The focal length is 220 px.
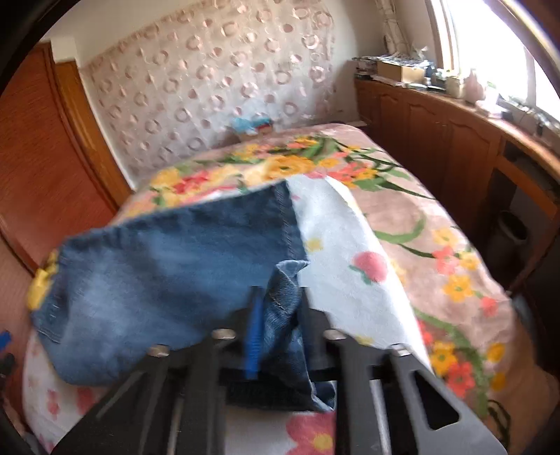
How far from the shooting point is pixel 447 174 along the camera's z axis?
84.1 cm

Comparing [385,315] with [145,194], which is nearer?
[385,315]

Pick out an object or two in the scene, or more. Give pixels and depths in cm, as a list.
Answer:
- jeans (158,280): 18.0 cm
- pink floral cover (438,228): 47.1 cm

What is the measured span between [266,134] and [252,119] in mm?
268

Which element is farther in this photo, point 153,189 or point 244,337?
point 153,189

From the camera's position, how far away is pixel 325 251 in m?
0.186

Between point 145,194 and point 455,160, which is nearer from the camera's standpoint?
point 455,160

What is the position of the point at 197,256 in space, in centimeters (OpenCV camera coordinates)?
(-7.6, 1.5, 19.9)

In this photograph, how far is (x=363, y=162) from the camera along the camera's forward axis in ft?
2.598

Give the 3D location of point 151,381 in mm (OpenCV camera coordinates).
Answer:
(-41, 46, 51)

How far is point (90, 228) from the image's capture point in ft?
2.813

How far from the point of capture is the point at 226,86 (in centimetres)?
142.9

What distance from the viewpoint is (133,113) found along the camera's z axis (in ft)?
4.551

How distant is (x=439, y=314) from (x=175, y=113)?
82.35 inches

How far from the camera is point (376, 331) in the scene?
129 mm

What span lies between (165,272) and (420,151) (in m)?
1.399

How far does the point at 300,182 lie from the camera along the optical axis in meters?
0.267

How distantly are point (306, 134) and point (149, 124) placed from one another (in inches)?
56.69
